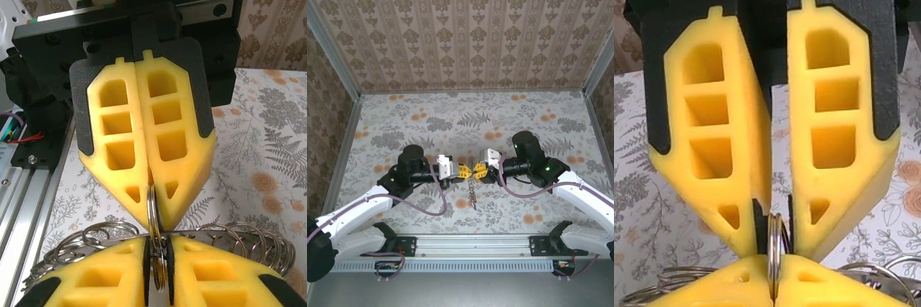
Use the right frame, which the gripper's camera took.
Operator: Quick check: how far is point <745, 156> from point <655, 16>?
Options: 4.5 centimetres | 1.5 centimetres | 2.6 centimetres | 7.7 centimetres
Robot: 4.5 centimetres
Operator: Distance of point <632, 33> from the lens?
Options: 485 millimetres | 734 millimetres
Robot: 734 millimetres
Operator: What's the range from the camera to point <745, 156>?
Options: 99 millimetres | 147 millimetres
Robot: 99 millimetres
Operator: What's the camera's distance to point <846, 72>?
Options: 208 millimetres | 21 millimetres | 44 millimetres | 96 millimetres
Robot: 96 millimetres
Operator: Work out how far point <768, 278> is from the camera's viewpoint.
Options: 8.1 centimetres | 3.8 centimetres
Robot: 8.1 centimetres
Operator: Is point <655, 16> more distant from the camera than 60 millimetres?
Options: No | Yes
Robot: Yes
